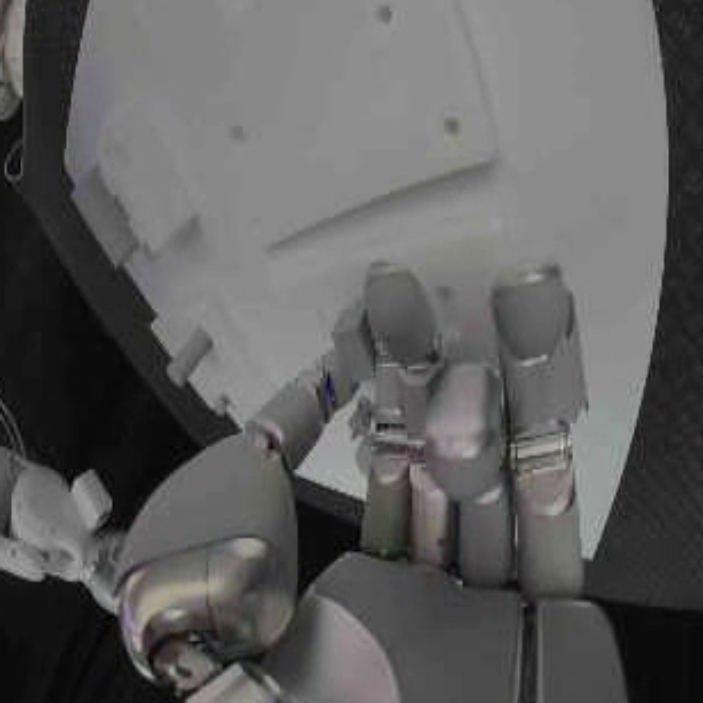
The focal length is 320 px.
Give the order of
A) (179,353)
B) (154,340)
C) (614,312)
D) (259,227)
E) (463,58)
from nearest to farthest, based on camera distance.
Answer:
1. (463,58)
2. (614,312)
3. (259,227)
4. (179,353)
5. (154,340)

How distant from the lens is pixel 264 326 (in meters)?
0.191

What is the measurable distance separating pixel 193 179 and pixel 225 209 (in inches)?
0.95

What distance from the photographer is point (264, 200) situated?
0.123 m

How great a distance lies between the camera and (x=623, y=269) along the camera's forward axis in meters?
0.075

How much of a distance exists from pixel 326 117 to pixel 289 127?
0.016m

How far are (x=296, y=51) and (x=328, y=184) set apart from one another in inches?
1.52

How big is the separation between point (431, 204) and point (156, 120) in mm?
145

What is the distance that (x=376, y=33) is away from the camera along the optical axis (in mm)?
68

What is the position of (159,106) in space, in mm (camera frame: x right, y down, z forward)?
(-97, -101, 121)

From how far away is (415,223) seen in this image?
0.347 feet

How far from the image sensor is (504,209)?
87mm

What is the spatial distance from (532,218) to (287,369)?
16.8 centimetres

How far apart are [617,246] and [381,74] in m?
0.082

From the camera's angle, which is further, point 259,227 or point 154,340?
point 154,340

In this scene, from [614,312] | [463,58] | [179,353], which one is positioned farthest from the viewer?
[179,353]

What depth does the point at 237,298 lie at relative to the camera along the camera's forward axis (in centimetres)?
19.0

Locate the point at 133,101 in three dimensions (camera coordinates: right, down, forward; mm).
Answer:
(-121, -113, 127)

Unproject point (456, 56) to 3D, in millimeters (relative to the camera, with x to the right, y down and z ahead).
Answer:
(27, -61, 63)

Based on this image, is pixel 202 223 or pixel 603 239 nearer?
pixel 603 239

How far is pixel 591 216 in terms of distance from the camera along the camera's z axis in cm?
7.3

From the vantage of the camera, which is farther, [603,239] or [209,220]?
[209,220]

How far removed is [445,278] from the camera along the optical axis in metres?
0.104
